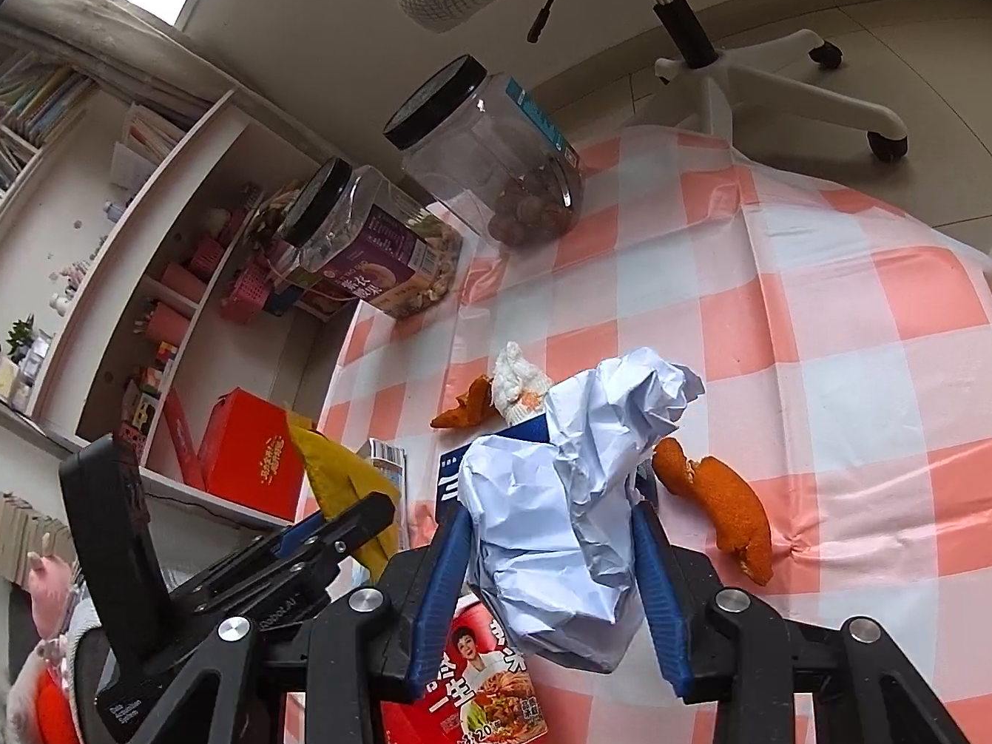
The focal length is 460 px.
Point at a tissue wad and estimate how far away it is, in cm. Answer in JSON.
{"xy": [516, 379], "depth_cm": 28.5}
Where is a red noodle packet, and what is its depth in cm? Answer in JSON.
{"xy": [464, 704], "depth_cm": 19.2}
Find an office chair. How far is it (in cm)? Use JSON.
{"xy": [709, 68], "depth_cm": 49.8}
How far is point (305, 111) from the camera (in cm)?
98.6
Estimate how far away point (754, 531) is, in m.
0.170
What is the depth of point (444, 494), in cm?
24.0
